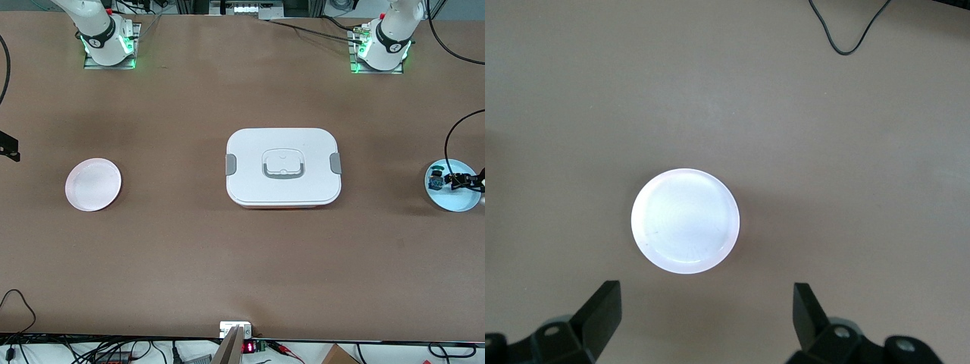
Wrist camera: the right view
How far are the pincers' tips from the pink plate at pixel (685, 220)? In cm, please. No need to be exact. I'd put it at 36 cm.
